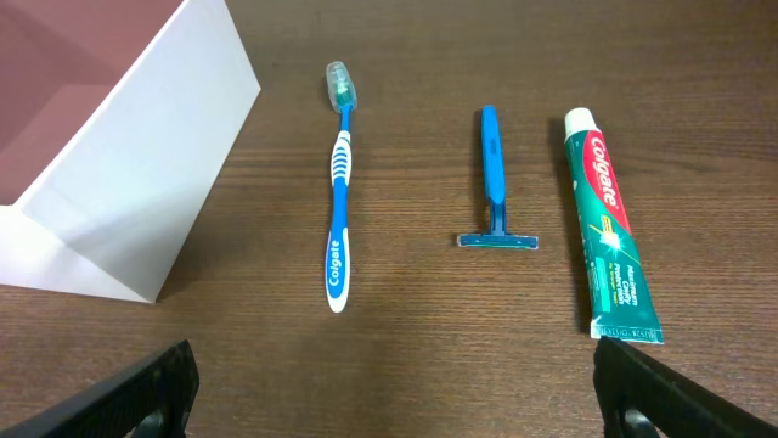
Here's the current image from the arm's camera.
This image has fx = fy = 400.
Laying a cloth over one half of the frame, right or left, which half leaves the toothpaste tube covered? Answer: right
In the camera image, does the toothpaste tube fail to be on the gripper's right? Answer: no
